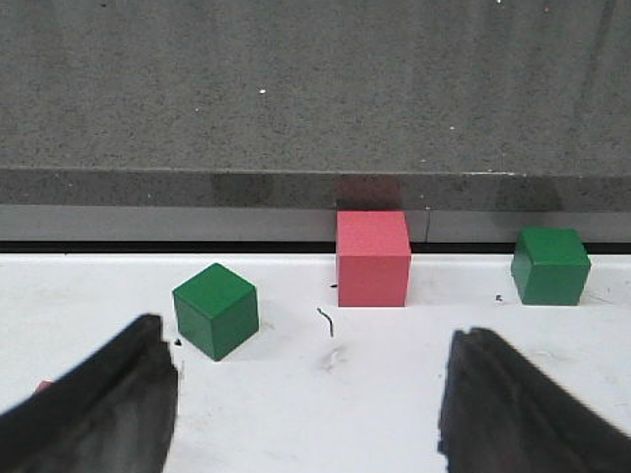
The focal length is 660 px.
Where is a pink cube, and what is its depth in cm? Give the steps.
Pixel: (372, 245)
Edge pixels: (374, 212), (374, 306)
Size in pixels = 306 - 212 = 94 px
True size ≈ 8.2 cm
Distance from the camera = focal length * true size / size in pixels = 660 * 8.2 / 94 = 57.6 cm
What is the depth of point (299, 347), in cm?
53.7
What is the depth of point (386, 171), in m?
0.573
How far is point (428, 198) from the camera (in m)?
0.588
